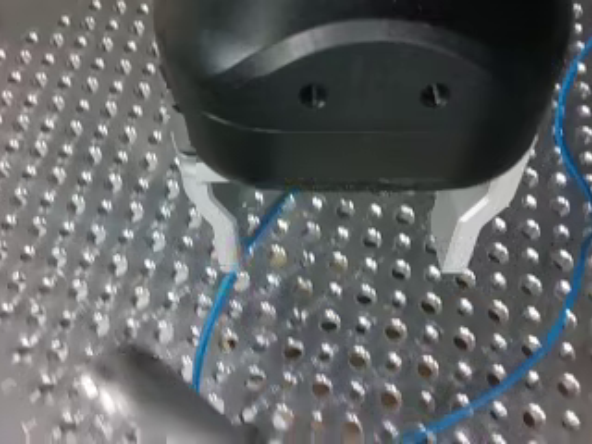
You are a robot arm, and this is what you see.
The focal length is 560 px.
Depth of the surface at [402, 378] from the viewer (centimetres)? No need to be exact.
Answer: 23 cm
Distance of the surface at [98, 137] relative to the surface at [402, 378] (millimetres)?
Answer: 188 mm
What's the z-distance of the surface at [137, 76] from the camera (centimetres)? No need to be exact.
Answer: 30 cm
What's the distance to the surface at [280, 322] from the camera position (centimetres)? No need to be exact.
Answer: 24 cm
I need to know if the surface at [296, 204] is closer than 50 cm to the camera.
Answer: Yes
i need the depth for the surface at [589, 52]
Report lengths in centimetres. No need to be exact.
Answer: 30 cm
